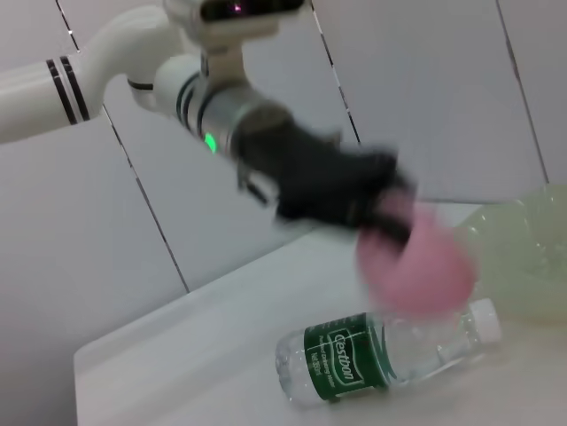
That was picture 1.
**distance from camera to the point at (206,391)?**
approx. 55.3 cm

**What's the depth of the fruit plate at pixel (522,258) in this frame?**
approx. 53.2 cm

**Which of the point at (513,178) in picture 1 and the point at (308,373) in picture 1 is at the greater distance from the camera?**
the point at (513,178) in picture 1

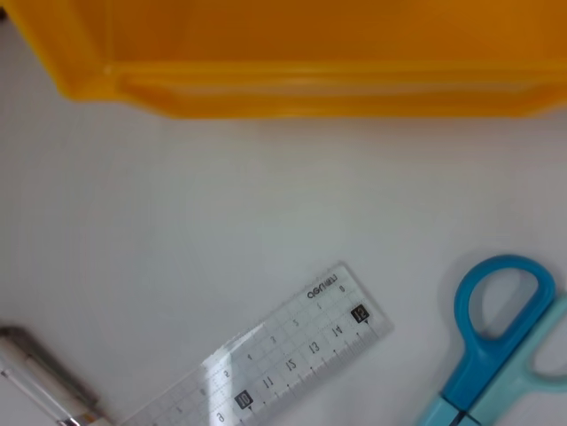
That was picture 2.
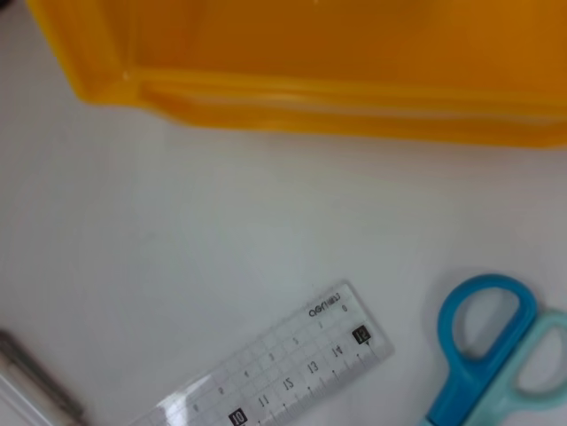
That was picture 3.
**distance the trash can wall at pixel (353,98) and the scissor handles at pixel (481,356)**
approx. 10.7 cm

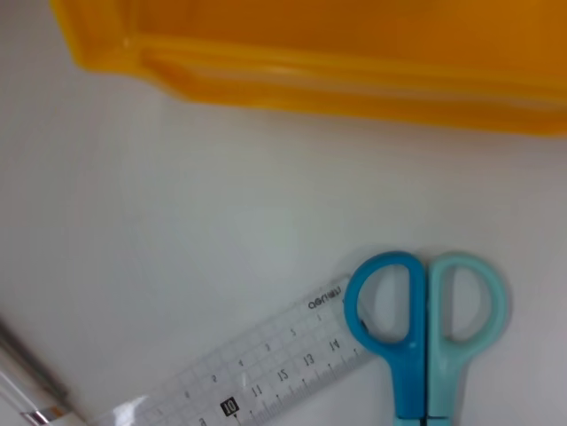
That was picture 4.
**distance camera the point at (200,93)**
approx. 14.7 cm

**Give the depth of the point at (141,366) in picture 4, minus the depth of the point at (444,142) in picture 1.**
-61.5 cm

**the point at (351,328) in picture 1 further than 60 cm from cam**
no

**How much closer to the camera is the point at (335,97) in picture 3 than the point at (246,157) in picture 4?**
5.5 cm

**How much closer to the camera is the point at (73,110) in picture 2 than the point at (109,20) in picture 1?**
64.3 cm

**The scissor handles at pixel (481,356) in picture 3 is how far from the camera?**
approx. 18.4 cm

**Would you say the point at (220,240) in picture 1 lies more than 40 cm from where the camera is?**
yes

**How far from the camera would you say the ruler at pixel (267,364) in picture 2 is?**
approx. 19.1 cm

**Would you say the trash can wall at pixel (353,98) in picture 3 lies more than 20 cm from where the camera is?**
no

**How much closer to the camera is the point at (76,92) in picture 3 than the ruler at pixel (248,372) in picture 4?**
6.0 cm

